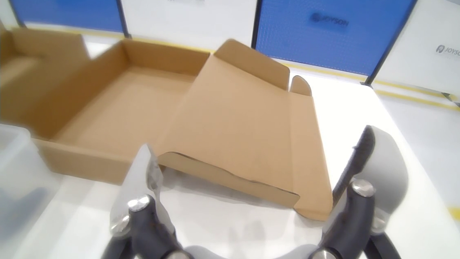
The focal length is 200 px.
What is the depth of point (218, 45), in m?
2.27
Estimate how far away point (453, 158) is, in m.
1.80
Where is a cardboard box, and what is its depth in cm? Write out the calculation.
Location: (222, 118)
Edge pixels: (52, 90), (320, 137)
Size in pixels = √((320 − 52)² + (137 − 90)²) = 272 px
Actual size ≈ 48.5 cm
Depth = focal length × actual size / size in pixels = 200 × 48.5 / 272 = 35.7 cm
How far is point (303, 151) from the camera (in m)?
0.37
